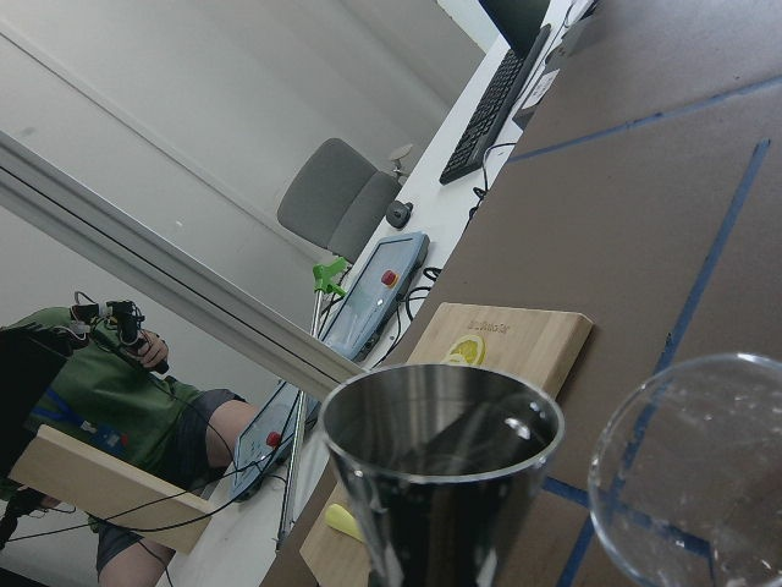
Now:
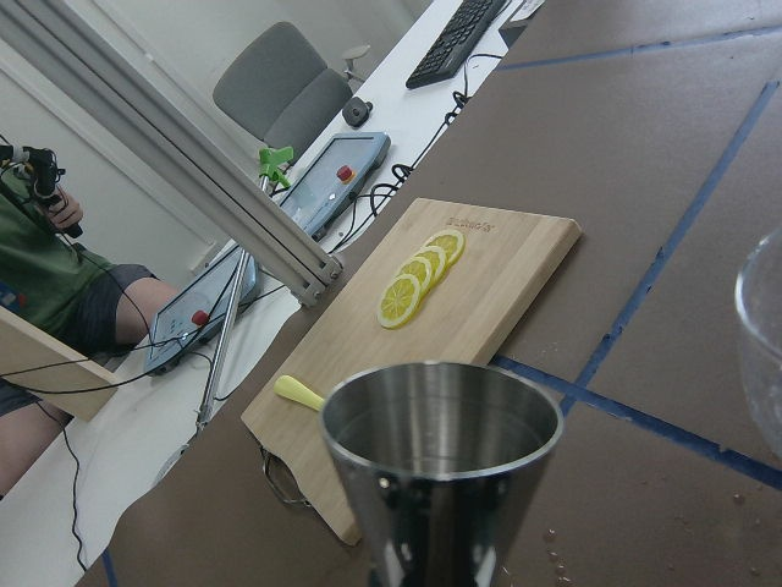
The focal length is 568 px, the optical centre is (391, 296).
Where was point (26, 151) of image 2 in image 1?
[109, 306]
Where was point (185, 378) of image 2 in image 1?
[267, 501]
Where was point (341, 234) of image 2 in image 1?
[392, 337]
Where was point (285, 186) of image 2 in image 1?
[341, 295]
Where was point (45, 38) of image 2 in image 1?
[84, 235]
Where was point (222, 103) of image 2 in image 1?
[286, 221]
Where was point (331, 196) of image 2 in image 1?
[379, 301]
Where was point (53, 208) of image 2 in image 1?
[140, 351]
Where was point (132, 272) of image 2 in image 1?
[217, 397]
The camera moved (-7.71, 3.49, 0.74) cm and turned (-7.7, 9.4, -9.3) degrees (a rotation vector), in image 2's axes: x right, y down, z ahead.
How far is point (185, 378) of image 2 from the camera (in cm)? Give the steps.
Match in image 1: (267, 501)
Lens distortion: small
With the camera's turn undone = (267, 501) rotated by (7.7, -9.4, 9.3) degrees = (145, 397)
Parallax in x = 145 - 185 = -40 px
Pixels from centre = 145 - 391 = -246 px
Depth = (focal length · move right - pixels from centre · move ahead) / parallax = (568 · (-7.71) - (-246) · 0.74) / (-40) = (-4379.28 - (-182.04)) / (-40) = -4197.24 / (-40) = 104.9 cm
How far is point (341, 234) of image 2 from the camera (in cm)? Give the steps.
Match in image 1: (392, 337)
Lens distortion: small
With the camera's turn undone = (392, 337) rotated by (7.7, -9.4, 9.3) degrees = (298, 253)
Parallax in x = 298 - 341 = -43 px
Pixels from centre = 298 - 391 = -93 px
Depth = (focal length · move right - pixels from centre · move ahead) / parallax = (568 · (-7.71) - (-93) · 0.74) / (-43) = (-4379.28 - (-68.82)) / (-43) = -4310.46 / (-43) = 100.2 cm
